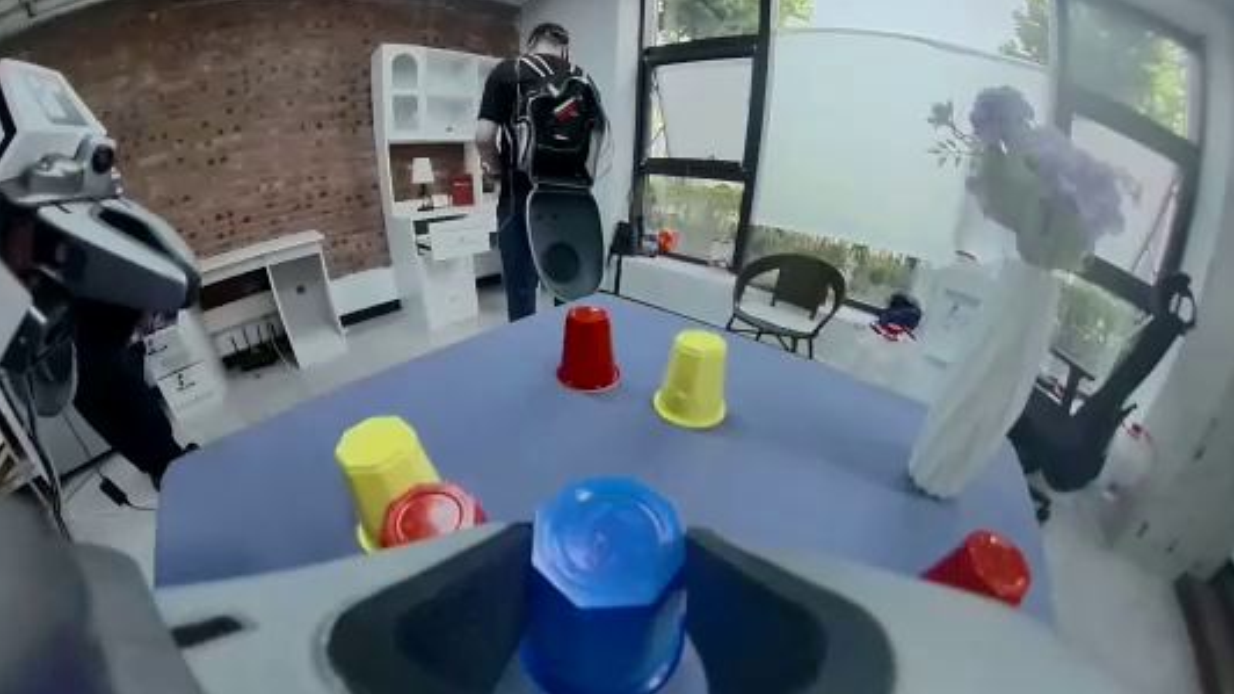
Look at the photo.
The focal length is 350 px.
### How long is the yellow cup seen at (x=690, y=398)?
9.4 cm

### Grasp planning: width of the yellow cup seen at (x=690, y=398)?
5.7 cm

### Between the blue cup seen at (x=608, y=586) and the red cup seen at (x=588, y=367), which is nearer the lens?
The blue cup

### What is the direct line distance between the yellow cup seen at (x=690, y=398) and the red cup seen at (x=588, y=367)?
11.4 cm

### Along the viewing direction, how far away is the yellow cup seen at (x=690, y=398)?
32.4 cm

